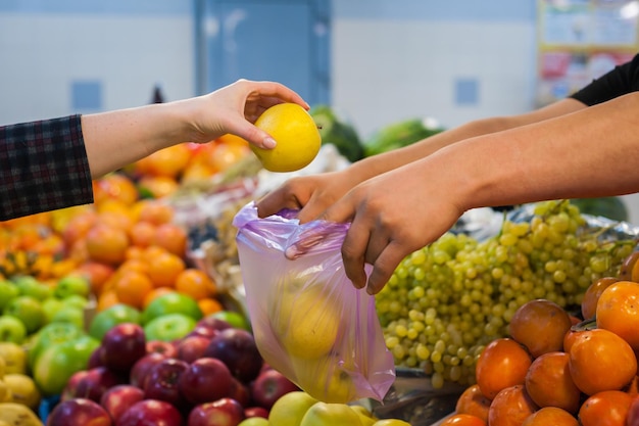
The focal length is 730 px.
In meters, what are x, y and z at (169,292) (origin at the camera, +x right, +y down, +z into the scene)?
(-0.50, 0.26, 2.43)

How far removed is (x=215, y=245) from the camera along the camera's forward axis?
2645mm

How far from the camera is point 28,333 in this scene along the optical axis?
235cm

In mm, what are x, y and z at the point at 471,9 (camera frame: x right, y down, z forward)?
(1261, -1690, 6078)

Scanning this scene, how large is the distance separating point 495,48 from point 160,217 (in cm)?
399

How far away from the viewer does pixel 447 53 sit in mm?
6137

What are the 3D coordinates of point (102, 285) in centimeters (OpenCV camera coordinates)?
(-82, 28, 278)

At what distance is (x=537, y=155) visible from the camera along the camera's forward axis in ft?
2.96

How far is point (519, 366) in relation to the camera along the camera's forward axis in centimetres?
109

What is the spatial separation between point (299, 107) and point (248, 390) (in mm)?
733

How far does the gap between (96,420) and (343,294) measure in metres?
0.68

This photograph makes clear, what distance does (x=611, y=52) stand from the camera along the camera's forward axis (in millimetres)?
6008

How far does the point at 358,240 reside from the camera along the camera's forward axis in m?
0.94

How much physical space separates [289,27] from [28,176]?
5.09 m

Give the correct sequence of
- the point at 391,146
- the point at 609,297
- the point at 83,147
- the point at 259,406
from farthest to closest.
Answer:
the point at 391,146, the point at 259,406, the point at 83,147, the point at 609,297

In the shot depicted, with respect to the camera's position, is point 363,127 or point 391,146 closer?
point 391,146

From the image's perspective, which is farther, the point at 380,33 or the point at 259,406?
the point at 380,33

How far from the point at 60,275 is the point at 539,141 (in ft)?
7.74

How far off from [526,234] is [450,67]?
489cm

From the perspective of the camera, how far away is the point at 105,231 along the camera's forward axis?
287cm

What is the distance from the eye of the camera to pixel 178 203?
3.32 meters

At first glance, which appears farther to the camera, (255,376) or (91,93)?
(91,93)

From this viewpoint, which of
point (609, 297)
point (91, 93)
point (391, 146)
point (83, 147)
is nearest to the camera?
point (609, 297)
